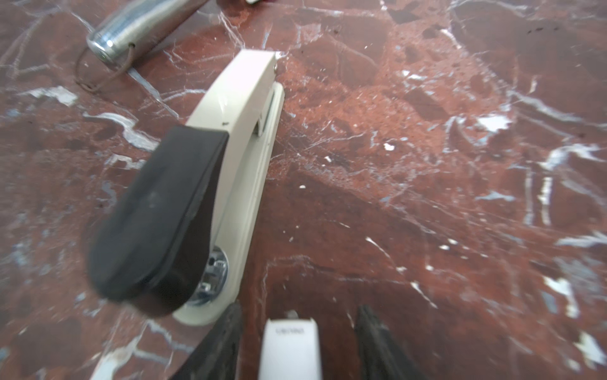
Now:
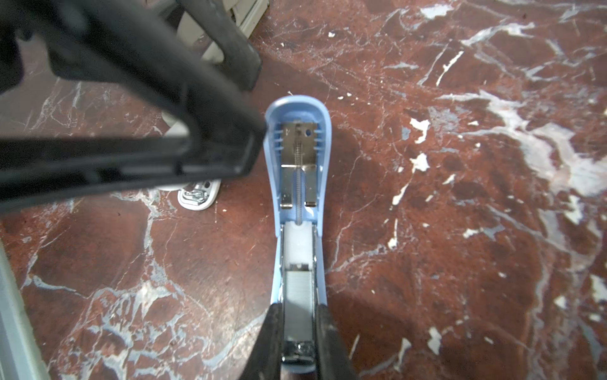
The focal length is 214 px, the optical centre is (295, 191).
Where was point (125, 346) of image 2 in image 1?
out of view
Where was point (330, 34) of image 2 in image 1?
[387, 146]
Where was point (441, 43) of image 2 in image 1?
[522, 166]
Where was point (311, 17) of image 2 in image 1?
[352, 119]
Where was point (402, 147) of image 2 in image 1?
[558, 327]
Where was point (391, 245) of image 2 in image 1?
out of view
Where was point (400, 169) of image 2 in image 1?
[575, 367]
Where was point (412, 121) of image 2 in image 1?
[548, 281]
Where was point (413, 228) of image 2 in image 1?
out of view
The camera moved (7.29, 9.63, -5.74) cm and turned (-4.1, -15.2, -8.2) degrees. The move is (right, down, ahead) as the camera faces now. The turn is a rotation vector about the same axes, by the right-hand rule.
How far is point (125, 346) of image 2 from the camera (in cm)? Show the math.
Same point in image 1: out of view, so can't triangulate
Estimated depth ≈ 12.0 cm
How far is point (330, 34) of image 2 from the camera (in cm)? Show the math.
Same point in image 1: (387, 146)
Lens distortion: small, but non-square pixels can throw off triangulation
Estimated depth ≈ 17.8 cm
